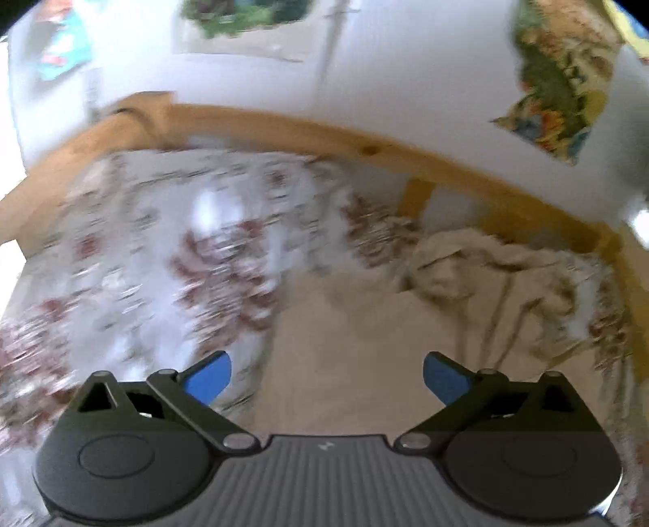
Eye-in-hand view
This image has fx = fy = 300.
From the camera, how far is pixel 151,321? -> The depth is 0.303 meters.
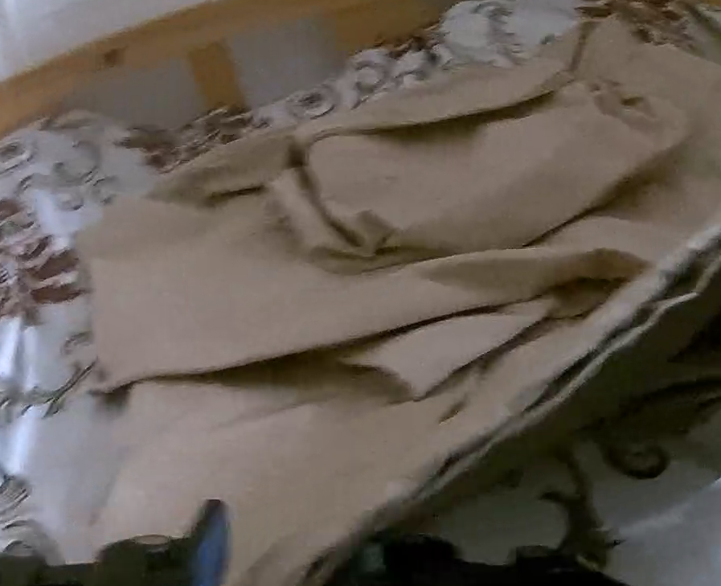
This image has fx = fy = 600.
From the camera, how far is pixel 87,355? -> The depth is 0.365 meters.
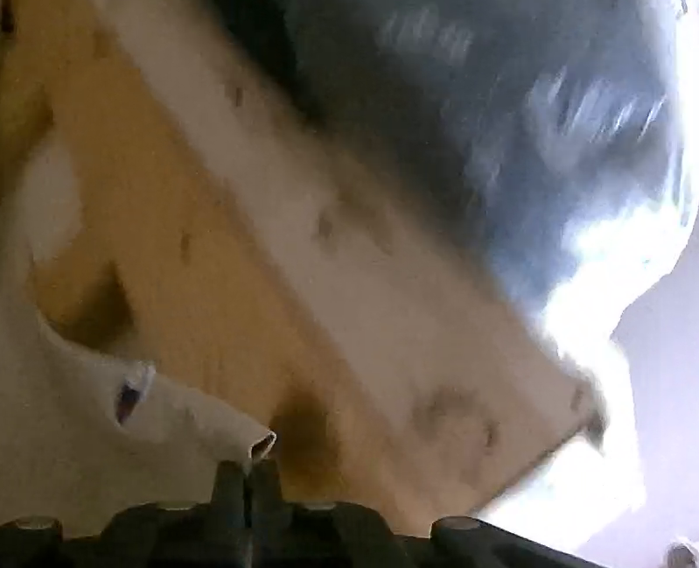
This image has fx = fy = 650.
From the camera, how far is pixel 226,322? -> The depth is 0.233 meters.
